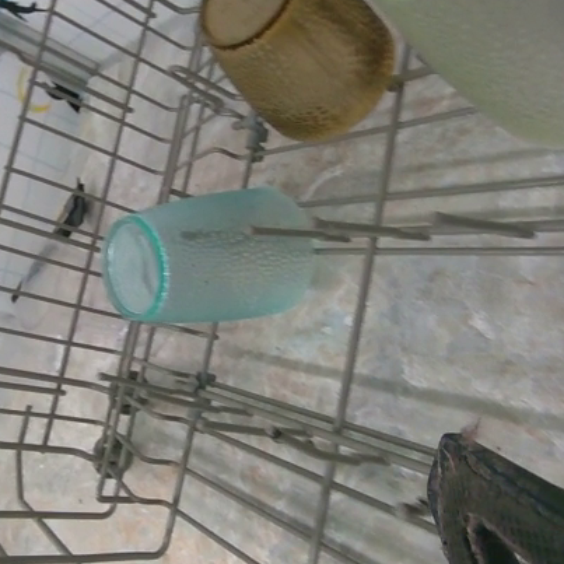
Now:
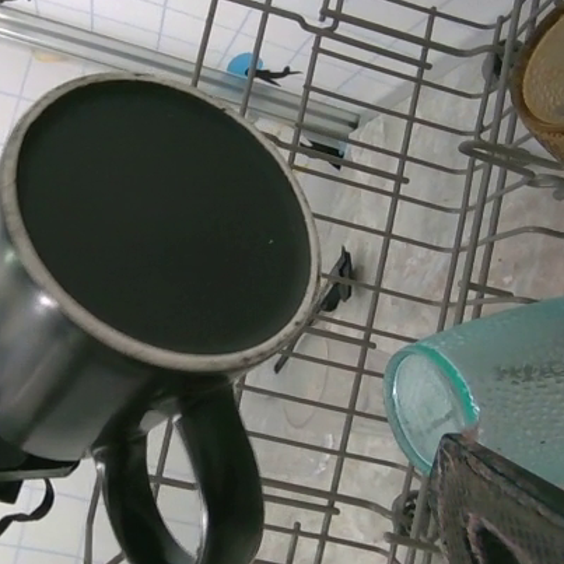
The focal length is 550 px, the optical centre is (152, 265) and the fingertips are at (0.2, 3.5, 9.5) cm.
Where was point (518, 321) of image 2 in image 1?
[200, 202]
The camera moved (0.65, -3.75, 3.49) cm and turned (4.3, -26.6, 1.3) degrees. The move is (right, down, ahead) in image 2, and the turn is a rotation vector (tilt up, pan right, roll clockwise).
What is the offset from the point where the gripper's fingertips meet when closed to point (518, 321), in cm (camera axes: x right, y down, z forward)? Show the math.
Same point in image 1: (200, 202)
Lens distortion: small
Without the rotation = (200, 202) rotated by (-4.3, 26.6, -1.3) degrees = (488, 233)
Parallax in y = 233 − 321 = -88 px
Pixels from centre = 233 − 265 = -32 px
Depth = (focal length × move down − pixels from centre × move ahead) / parallax = (550 × (-3.75) − (-32) × 3.49) / (-88) = (-2062.5 − (-111.68)) / (-88) = -1950.82 / (-88) = 22.2 cm
Right of the camera ≈ 15.0 cm
Down from the camera ≈ 2.3 cm
Offset = (right, down, depth) − fingertips = (15.0, 2.3, 22.2) − (0.2, 3.5, 9.5) = (14.8, -1.2, 12.7) cm
Would the fingertips close on that exact spot? no
